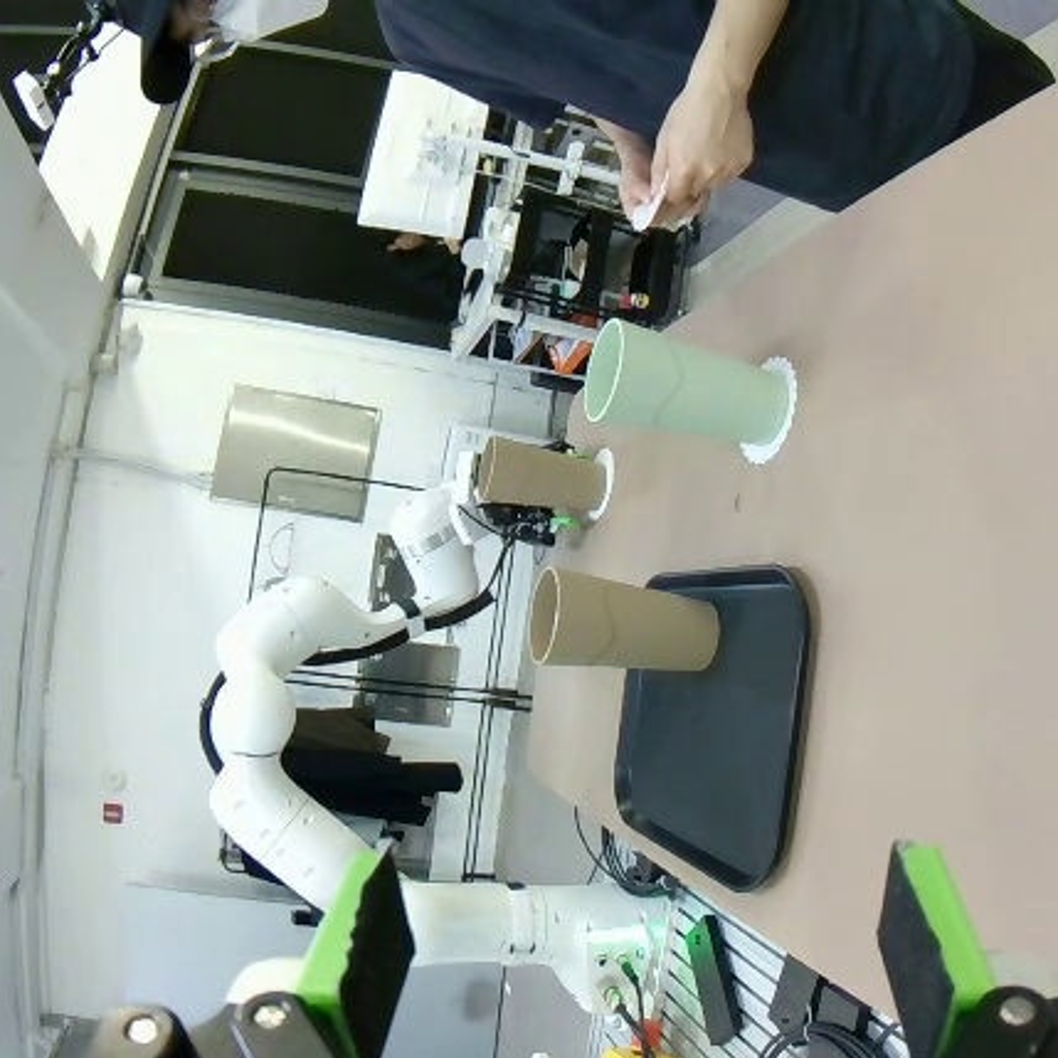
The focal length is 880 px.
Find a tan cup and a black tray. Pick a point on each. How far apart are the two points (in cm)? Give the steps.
Tan cup: pixel (588, 622), depth ≈ 74.2 cm
Black tray: pixel (709, 741), depth ≈ 78.9 cm
Gap in the image plane ≈ 15.2 cm
Depth gap = 78.9 - 74.2 = 4.7 cm
Total distance = sqrt(gap in the image plane^2 + depth gap^2) = sqrt(15.2^2 + 4.7^2) = 15.9 cm
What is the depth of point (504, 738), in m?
4.747
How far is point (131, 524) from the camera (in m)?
4.132
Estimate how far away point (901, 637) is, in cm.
55.9
